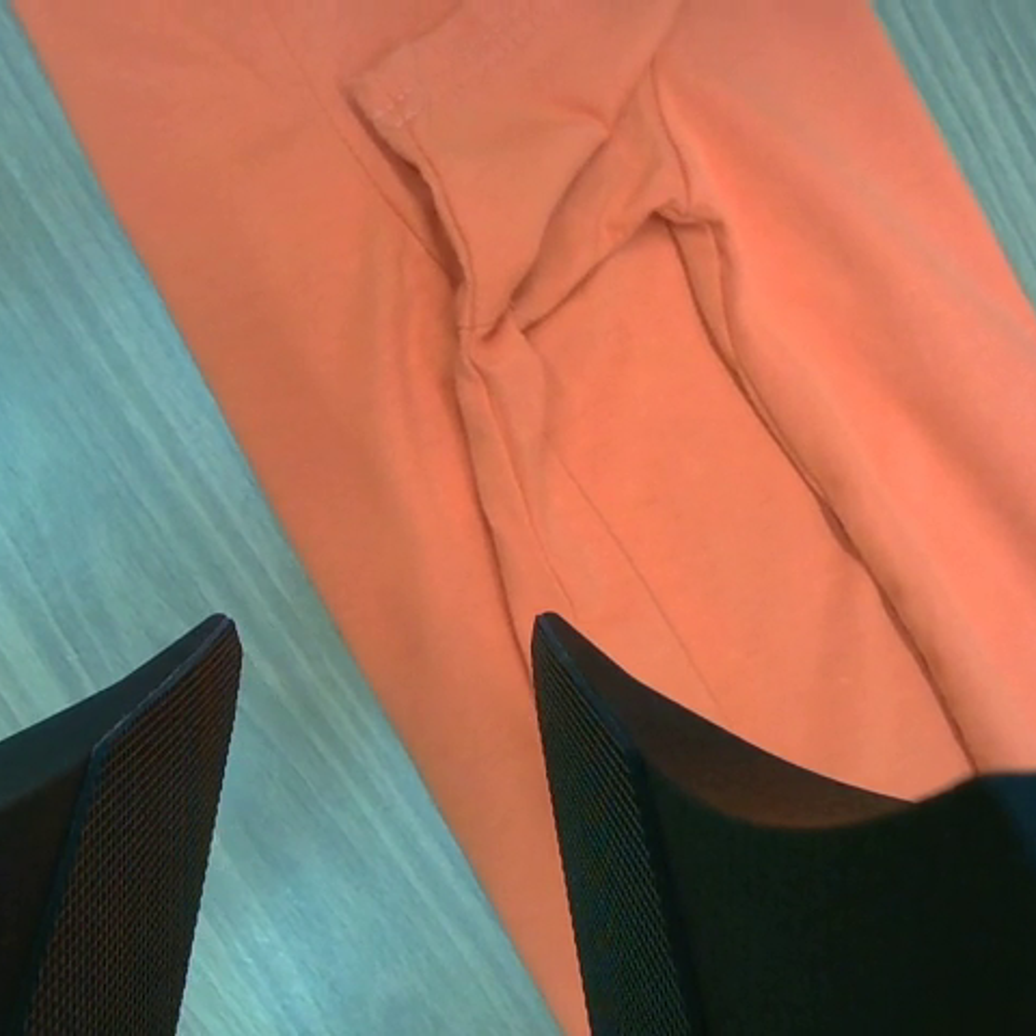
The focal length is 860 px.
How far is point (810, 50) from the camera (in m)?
0.26
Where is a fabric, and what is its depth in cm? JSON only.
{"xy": [611, 314], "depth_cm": 25.3}
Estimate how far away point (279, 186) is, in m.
0.24
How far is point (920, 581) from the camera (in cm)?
26.3
